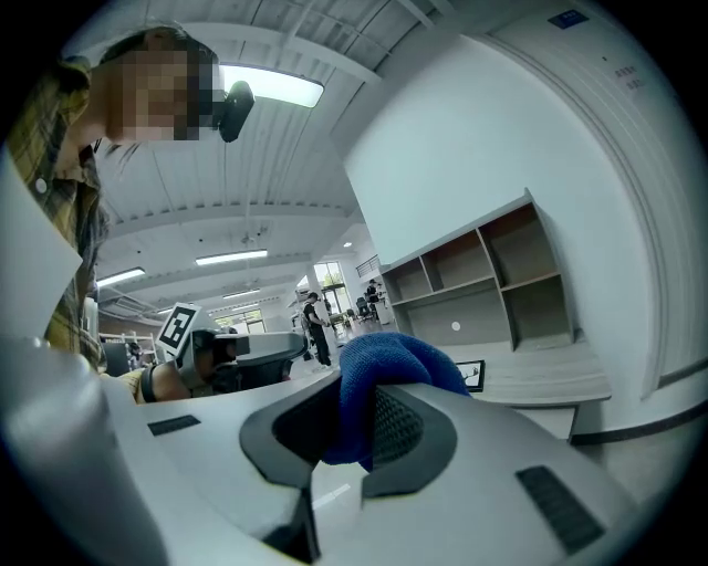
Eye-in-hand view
**Question:** quick check: the surface at (354, 376) or the surface at (324, 250) closer to cam? Tell me briefly.
**Answer:** The surface at (354, 376) is nearer.

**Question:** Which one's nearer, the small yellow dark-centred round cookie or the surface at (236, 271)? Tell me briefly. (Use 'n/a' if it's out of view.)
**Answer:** n/a

**Question:** Point to the cloth. (Use 'n/a' if it's out of view.)
**Answer:** (391, 374)

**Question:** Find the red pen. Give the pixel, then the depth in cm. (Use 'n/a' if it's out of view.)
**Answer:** n/a

